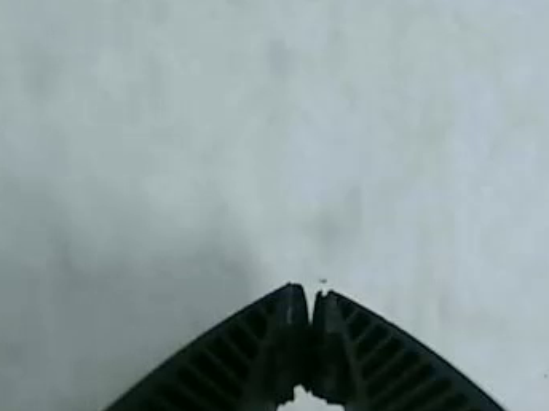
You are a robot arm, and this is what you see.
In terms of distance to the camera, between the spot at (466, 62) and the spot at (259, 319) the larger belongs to the spot at (466, 62).
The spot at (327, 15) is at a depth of 17.0 centimetres.
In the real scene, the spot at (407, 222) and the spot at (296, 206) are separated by 2.8 centimetres, point to point.
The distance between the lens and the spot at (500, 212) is 17.5 centimetres.
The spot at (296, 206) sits 16.7 centimetres from the camera.
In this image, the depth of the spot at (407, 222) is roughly 17.1 centimetres.
